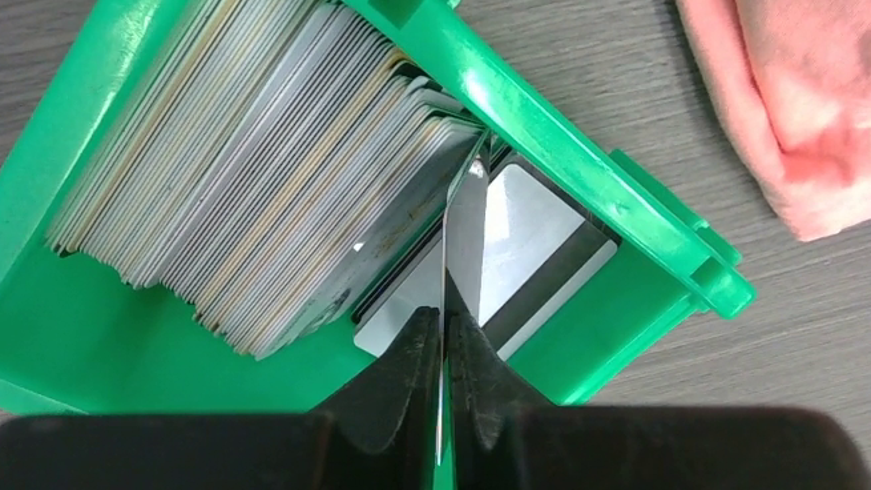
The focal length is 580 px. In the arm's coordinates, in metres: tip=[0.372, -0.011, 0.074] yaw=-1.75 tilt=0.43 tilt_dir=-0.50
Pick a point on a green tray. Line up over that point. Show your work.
Green tray: pixel (33, 334)
Where the gripper would land: (423, 240)
Error right in the image ≈ -0.092 m
Error up in the image ≈ 0.010 m, after correcting for the viewing angle (in raw pixels, the point is below the landing spot)
Image right, in the arm's axes = (cos(yaw), sin(yaw)) = (cos(-1.75), sin(-1.75)) = (-0.178, -0.984)
Image up, in the arm's axes = (-sin(yaw), cos(yaw)) = (0.984, -0.178)
Move = error right · image right + error up · image up = -0.092 · (-0.178, -0.984) + 0.010 · (0.984, -0.178) = (0.026, 0.089) m
Target = tip + move = (0.372, -0.011) + (0.026, 0.089) = (0.398, 0.078) m
Length of the move = √(0.026² + 0.089²) = 0.093 m
Lined up before the move (within 0.02 m)? 0.093 ≥ 0.02, so no
